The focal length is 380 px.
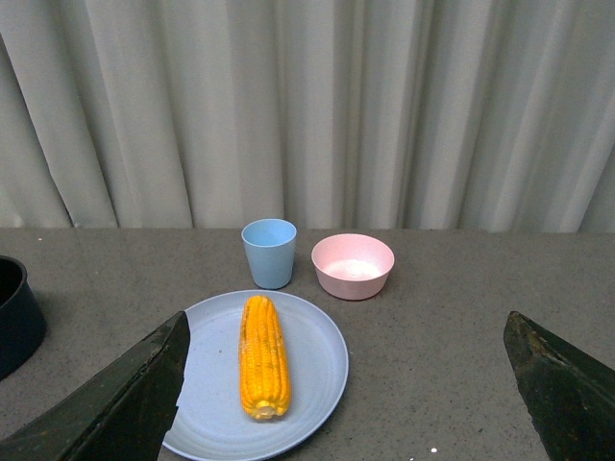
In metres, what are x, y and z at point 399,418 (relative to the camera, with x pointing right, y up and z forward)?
(0.091, -0.183, 0.380)

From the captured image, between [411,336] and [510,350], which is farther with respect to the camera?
[411,336]

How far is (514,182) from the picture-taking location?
66.1 cm

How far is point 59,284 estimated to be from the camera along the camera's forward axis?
57.5 centimetres

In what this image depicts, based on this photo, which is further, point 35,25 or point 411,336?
point 35,25

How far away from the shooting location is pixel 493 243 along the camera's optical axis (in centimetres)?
67.4

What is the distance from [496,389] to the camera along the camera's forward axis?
0.408m

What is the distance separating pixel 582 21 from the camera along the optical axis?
21.74 inches

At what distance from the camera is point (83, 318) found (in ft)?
1.685

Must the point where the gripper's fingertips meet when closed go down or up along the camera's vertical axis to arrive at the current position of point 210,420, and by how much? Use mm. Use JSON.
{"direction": "down", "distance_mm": 161}

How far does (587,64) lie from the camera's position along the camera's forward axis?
0.583 meters

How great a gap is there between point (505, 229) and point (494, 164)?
0.414 ft

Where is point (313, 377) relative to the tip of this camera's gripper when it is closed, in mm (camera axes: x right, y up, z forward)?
(-2, -133, 316)

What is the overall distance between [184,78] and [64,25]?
18.3cm

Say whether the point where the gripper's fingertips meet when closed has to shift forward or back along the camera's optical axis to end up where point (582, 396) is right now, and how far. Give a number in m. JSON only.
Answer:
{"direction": "back", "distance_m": 0.027}

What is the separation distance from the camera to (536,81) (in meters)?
0.579

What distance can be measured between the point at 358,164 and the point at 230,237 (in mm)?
267

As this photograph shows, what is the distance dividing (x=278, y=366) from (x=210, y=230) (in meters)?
0.388

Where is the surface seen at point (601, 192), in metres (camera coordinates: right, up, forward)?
(0.527, 0.077, 0.682)

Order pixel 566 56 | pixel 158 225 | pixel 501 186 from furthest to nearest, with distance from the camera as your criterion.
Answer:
pixel 158 225 > pixel 501 186 > pixel 566 56

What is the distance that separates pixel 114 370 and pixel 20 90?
707 mm

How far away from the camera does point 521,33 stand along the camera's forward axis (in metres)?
0.572

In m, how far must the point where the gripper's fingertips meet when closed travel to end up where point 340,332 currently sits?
0.400

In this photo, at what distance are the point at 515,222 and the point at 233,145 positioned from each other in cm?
53.5

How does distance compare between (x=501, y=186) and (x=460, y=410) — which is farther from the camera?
(x=501, y=186)

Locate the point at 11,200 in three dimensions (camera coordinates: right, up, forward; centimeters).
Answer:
(-54.4, 6.4, 69.4)

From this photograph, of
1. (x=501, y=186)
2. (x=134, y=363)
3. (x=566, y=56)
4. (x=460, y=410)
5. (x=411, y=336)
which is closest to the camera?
(x=134, y=363)
